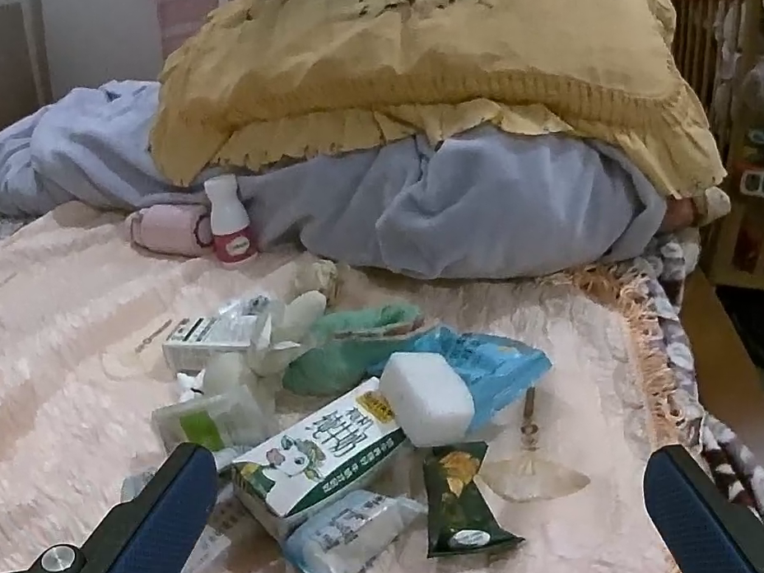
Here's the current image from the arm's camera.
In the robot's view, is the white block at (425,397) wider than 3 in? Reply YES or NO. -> NO
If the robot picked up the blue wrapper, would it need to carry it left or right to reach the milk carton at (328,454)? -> left
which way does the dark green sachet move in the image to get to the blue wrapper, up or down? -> up
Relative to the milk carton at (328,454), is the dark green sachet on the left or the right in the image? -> right
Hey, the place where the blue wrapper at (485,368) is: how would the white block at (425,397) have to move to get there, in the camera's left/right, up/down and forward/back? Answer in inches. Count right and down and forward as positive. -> (1.6, -0.5, 1.6)
